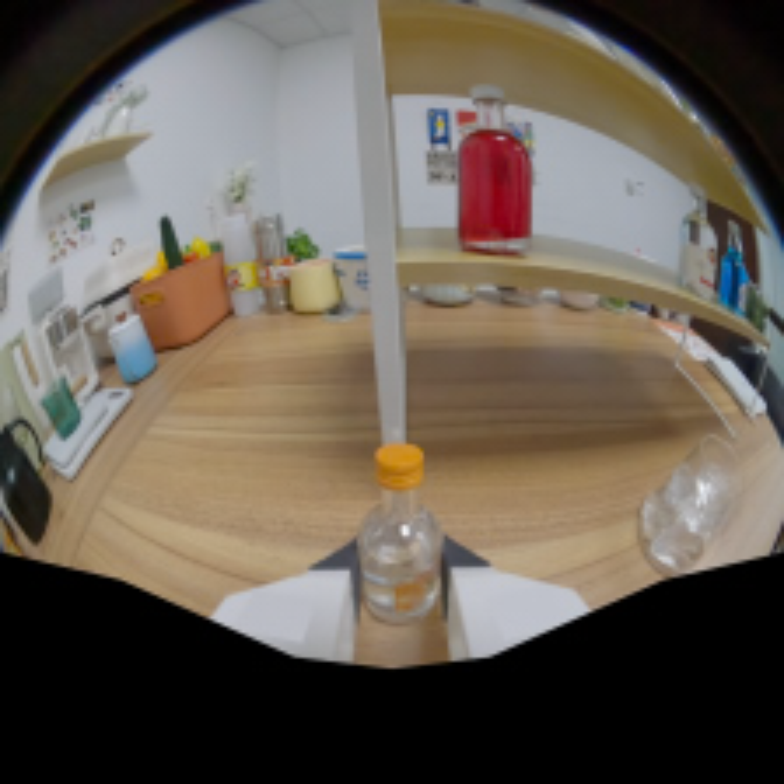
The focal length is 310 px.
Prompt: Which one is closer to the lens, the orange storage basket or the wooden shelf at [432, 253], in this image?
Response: The wooden shelf.

